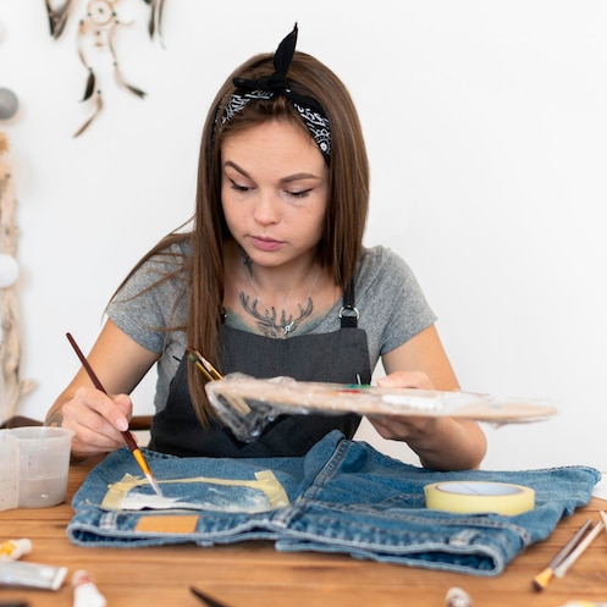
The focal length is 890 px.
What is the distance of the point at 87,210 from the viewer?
2.10 m

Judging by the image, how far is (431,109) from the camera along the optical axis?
2.11 m

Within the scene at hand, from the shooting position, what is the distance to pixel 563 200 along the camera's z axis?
212 centimetres

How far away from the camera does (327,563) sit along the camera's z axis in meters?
0.79

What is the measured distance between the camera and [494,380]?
7.05 feet

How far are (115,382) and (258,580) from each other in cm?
89

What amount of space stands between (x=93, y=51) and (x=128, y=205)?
0.36 meters

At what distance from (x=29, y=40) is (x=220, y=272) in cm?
89

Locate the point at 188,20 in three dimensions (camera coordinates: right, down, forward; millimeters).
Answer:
(-266, -654, 2073)

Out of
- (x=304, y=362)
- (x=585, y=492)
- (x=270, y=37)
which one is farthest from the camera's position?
(x=270, y=37)

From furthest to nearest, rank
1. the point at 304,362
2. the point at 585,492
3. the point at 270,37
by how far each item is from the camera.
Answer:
the point at 270,37 → the point at 304,362 → the point at 585,492

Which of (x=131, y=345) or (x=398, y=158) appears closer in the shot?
(x=131, y=345)

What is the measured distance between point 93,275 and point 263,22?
71 cm

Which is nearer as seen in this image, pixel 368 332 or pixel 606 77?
pixel 368 332

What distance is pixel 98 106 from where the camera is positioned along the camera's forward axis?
2.07 metres

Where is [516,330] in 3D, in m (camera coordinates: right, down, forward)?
(0.51, 0.06, 2.15)

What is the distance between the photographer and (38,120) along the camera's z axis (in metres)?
2.07

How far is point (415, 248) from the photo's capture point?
2131 mm

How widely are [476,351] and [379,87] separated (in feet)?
2.19

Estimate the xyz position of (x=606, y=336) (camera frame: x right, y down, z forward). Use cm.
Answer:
(73, 8, 216)

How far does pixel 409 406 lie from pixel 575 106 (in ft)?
4.90

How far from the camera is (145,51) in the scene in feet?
6.81
